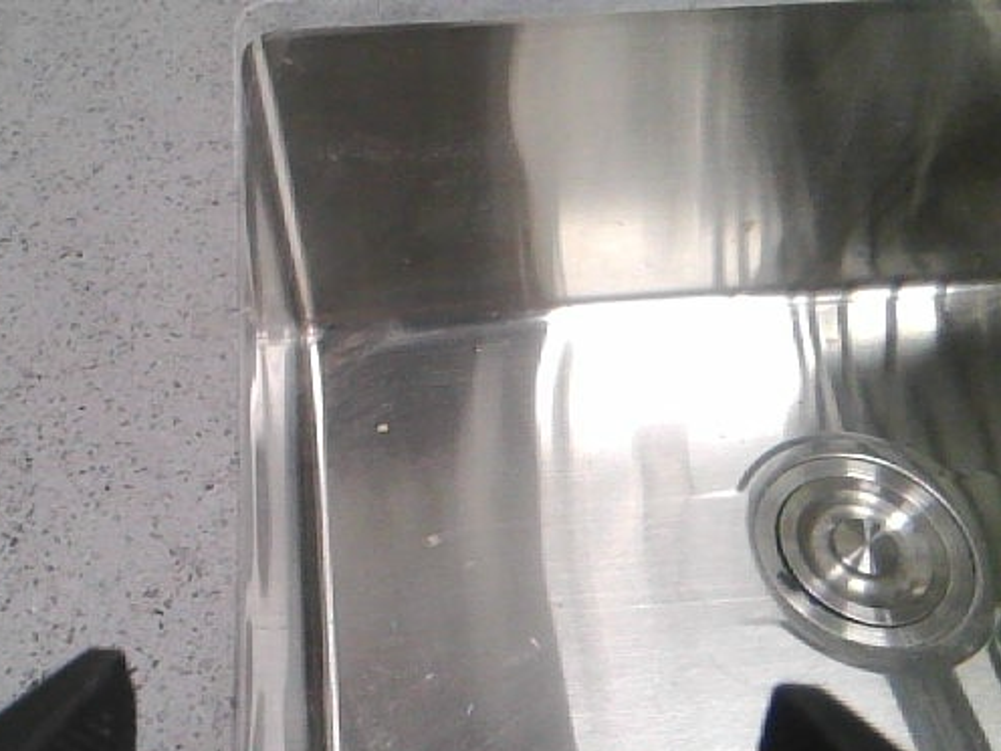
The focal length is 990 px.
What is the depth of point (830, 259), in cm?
56.7
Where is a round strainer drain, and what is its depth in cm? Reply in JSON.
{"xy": [868, 550], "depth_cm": 50.6}
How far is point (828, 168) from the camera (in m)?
0.51
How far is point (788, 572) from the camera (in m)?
0.50
